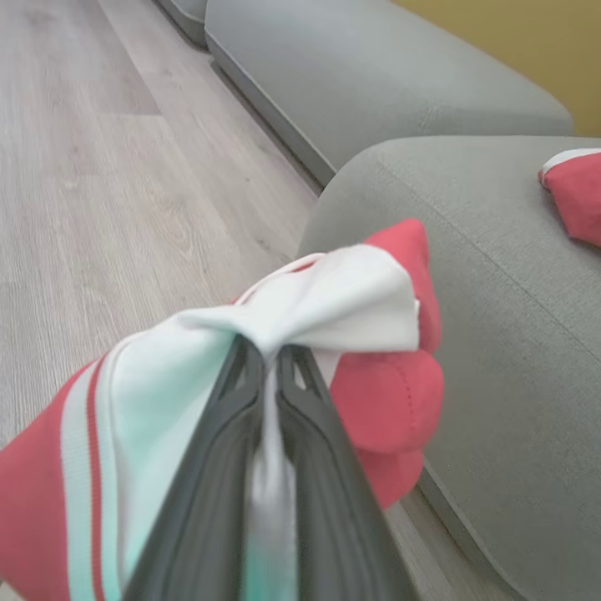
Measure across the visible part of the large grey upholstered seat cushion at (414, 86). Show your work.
True size ≈ 83.3 cm
Endpoints: (240, 86), (538, 86)
Size in the image = 538 - 240 = 298 px
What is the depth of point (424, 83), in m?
0.81
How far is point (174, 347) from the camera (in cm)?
10.2
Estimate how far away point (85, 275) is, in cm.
70.3
